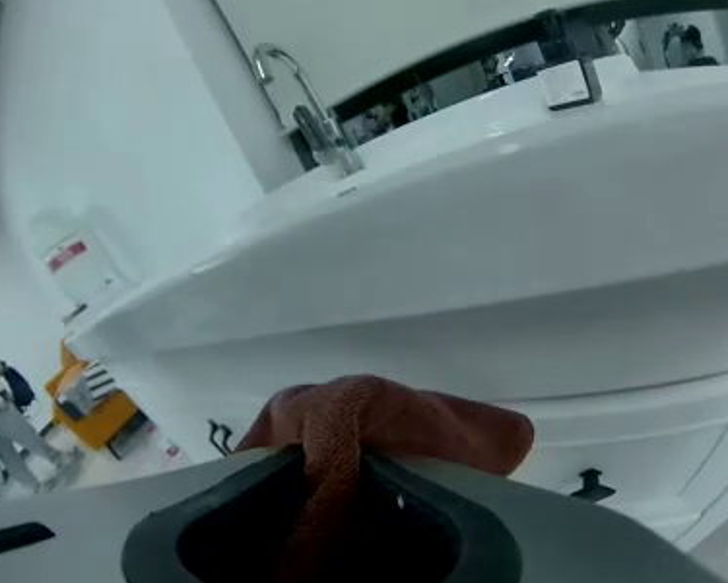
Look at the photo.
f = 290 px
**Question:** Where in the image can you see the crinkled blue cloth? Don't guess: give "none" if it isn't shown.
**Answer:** none

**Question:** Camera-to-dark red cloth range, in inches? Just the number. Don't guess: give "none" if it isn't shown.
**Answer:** 3.9

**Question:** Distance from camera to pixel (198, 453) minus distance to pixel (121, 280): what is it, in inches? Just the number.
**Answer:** -23.1

